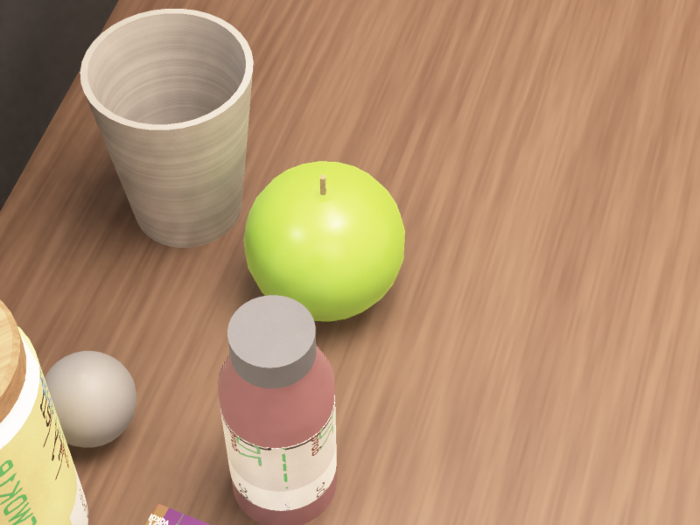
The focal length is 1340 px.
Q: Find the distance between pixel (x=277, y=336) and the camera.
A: 45.3 cm
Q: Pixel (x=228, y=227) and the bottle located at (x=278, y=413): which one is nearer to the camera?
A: the bottle located at (x=278, y=413)
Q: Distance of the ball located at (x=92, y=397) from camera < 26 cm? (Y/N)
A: N
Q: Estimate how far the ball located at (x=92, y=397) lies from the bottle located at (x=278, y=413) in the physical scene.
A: 9.5 cm
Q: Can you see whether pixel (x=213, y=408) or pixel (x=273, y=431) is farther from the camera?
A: pixel (x=213, y=408)
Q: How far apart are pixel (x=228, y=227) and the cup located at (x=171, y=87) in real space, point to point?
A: 6.9 cm
